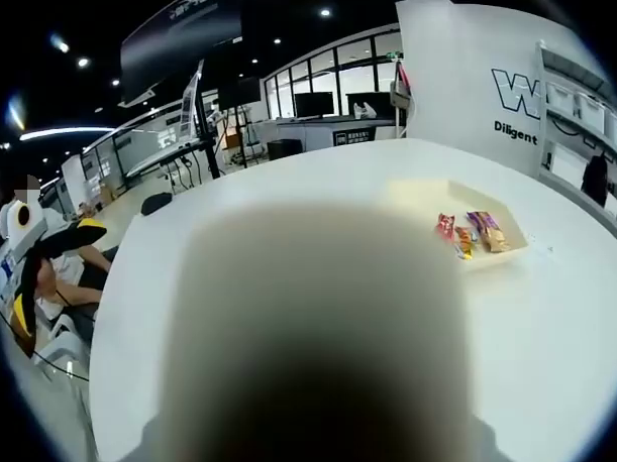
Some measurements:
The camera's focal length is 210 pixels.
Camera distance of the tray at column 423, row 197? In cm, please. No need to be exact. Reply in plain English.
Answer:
I'd say 30 cm.
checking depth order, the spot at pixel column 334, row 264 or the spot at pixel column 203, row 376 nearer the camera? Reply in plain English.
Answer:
The spot at pixel column 203, row 376 is nearer the lens.
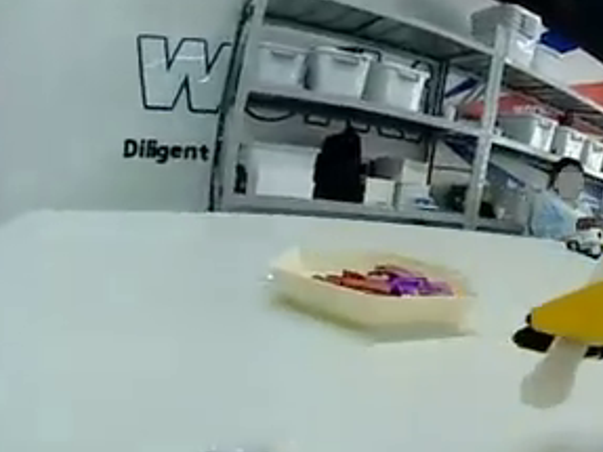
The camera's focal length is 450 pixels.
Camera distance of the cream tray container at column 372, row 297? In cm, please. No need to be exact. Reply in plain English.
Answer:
I'd say 34 cm.
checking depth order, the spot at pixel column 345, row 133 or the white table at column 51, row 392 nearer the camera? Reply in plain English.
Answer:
The white table at column 51, row 392 is nearer the lens.
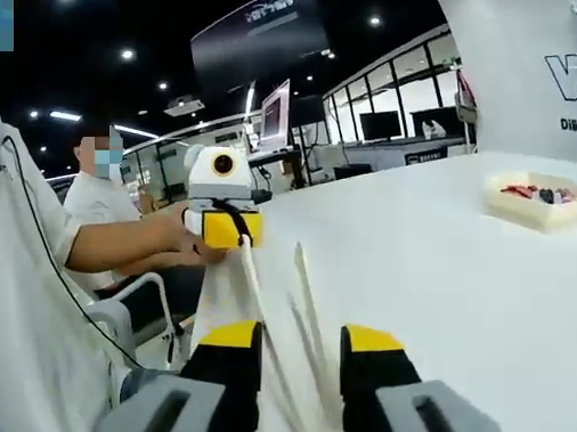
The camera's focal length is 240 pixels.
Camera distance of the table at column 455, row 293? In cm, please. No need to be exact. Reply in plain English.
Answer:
I'd say 15 cm.
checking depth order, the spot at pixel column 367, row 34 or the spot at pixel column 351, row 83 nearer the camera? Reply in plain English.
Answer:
The spot at pixel column 367, row 34 is nearer the lens.
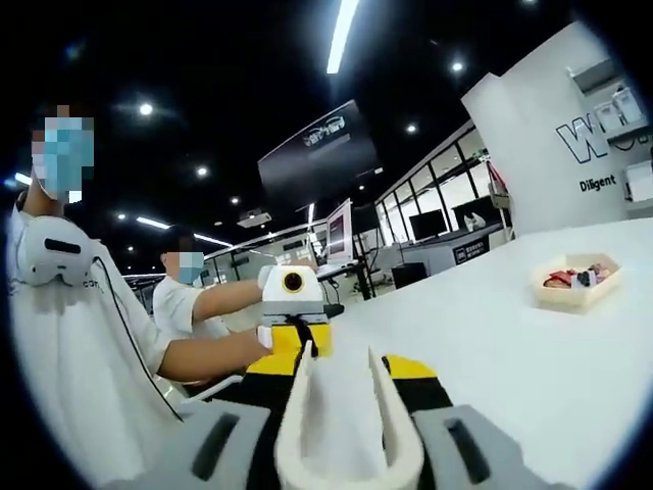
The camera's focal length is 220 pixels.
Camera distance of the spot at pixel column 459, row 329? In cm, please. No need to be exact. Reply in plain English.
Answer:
I'd say 30 cm.
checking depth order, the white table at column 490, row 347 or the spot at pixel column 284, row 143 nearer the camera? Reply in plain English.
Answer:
The white table at column 490, row 347 is nearer the lens.
